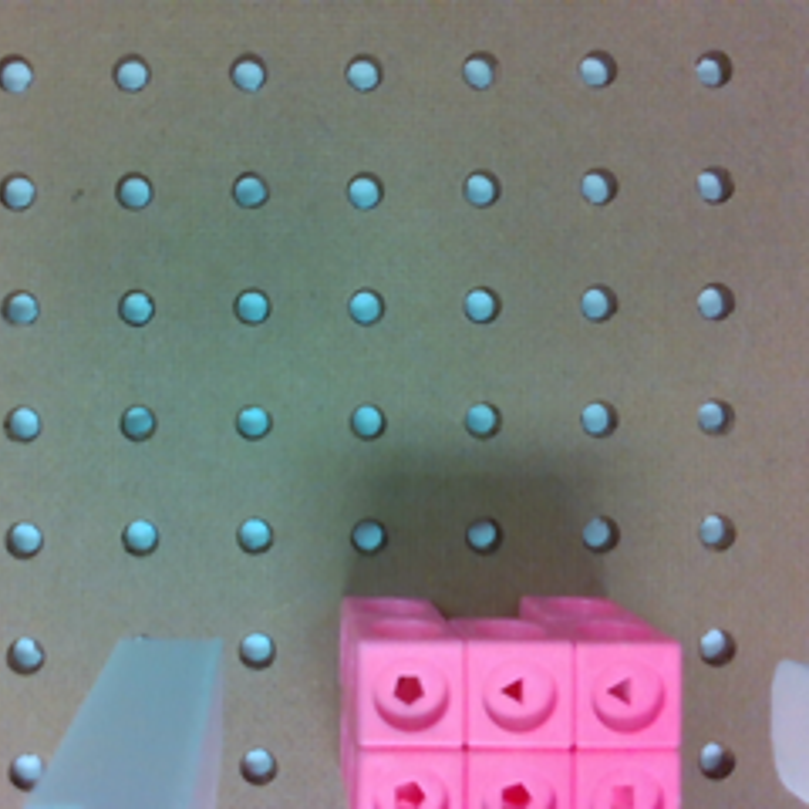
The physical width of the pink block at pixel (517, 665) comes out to 1.8 cm.
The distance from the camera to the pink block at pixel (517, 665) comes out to 18.3 cm.
